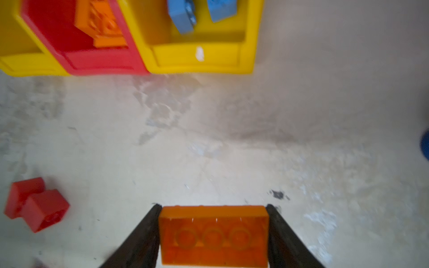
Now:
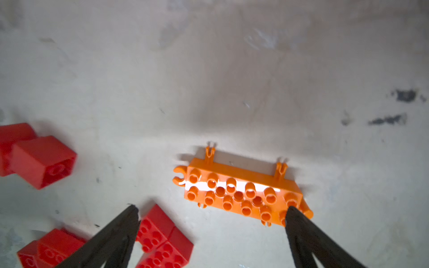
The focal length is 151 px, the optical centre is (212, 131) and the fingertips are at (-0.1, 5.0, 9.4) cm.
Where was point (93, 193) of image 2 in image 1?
[73, 239]
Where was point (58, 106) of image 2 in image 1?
[66, 169]
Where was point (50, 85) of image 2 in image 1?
[65, 154]
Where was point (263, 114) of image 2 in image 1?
[196, 193]
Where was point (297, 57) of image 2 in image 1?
[216, 162]
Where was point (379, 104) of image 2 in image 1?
[263, 197]
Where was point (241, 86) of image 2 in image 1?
[184, 174]
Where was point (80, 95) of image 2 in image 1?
[83, 164]
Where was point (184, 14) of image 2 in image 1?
[154, 128]
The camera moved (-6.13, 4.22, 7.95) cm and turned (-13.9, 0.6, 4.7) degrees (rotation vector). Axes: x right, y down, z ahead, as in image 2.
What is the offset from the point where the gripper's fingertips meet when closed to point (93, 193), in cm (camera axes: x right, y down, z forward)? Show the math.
Same point in image 1: (73, 239)
Lens distortion: small
Without the rotation = (73, 239) rotated by (13.9, -0.6, -4.7) degrees = (96, 201)
Shift in y = 201 − 193 = 8 px, too small to triangulate
Estimated depth ≈ 18.6 cm
Right of the camera ≈ -14.6 cm
Down from the camera ≈ 7.1 cm
From the fingertips = (right, down, depth) − fingertips = (-14.6, 7.1, 18.6) − (-0.1, 5.0, 9.4) = (-14.5, 2.1, 9.2) cm
Between the fingers? no
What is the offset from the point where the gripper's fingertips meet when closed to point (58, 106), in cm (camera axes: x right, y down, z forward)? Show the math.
Same point in image 1: (66, 169)
Lens distortion: small, but non-square pixels can throw off triangulation
Estimated depth ≈ 16.7 cm
Right of the camera ≈ -17.0 cm
Down from the camera ≈ -2.6 cm
From the fingertips = (right, down, depth) − fingertips = (-17.0, -2.6, 16.7) − (-0.1, 5.0, 9.4) = (-16.9, -7.6, 7.3) cm
Between the fingers? no
